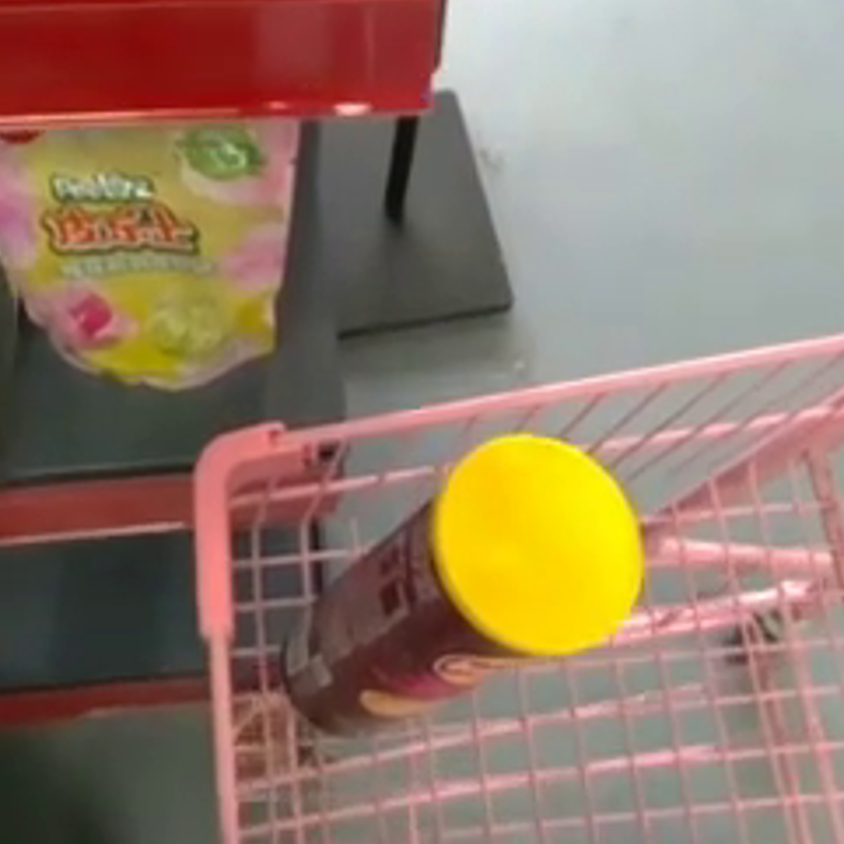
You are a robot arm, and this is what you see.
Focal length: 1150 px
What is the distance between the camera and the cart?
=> Approx. 41.6 inches.
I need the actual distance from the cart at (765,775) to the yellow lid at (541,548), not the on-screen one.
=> Approx. 33.5 inches.
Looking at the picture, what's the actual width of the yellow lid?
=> Approx. 2.5 inches.
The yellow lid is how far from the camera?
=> Approx. 13.5 inches.
